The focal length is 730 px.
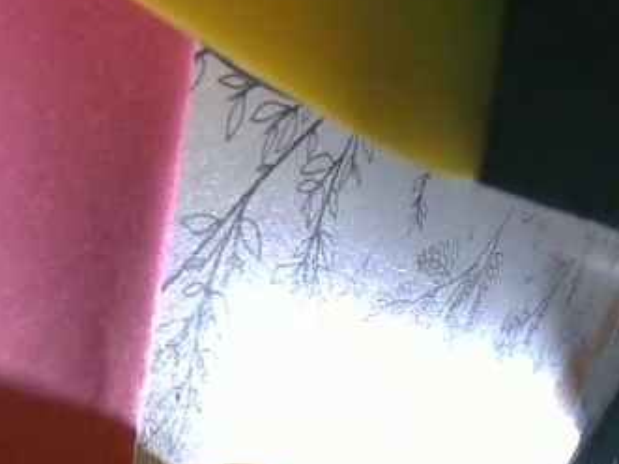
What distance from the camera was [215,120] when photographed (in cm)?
7.7

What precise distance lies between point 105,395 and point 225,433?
26mm

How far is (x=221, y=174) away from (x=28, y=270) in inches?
1.02

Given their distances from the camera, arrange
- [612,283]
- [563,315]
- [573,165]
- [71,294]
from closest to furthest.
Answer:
1. [573,165]
2. [71,294]
3. [563,315]
4. [612,283]

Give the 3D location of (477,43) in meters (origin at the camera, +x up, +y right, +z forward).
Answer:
(0.008, 0.007, 0.032)

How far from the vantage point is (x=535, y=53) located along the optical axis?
0.105 ft

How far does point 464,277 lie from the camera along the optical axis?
0.486 feet

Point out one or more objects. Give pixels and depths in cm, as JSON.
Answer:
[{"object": "paper", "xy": [0, 165], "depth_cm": 5.6}]

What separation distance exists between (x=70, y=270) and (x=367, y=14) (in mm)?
42

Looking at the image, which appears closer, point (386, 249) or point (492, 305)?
point (386, 249)

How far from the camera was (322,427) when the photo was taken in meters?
0.12

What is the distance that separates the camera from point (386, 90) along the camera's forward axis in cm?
3.3

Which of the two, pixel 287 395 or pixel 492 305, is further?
pixel 492 305

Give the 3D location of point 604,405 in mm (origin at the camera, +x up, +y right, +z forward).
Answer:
(-73, 123, 323)

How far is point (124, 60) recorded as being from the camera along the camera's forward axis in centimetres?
6.3

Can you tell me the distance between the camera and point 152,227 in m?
0.07

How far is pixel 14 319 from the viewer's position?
61 mm

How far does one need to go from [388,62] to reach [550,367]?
0.21 m
